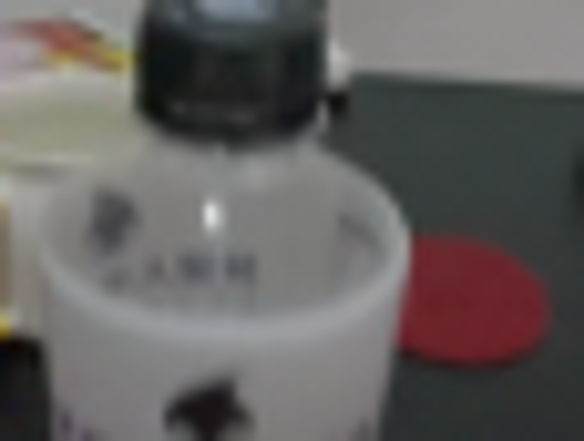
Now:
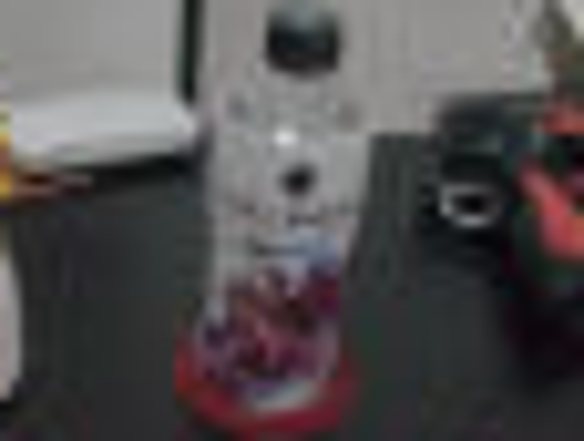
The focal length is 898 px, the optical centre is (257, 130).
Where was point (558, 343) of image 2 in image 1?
out of view
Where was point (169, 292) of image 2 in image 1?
hidden
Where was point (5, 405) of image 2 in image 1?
hidden
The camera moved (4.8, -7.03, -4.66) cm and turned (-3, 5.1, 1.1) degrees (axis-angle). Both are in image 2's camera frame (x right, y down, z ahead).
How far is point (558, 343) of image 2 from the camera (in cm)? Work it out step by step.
Match in image 1: out of view, so can't triangulate
Depth ~ 47.8 cm
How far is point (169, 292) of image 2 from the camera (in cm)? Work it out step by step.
Match in image 1: hidden, so can't triangulate
Depth ~ 49.8 cm
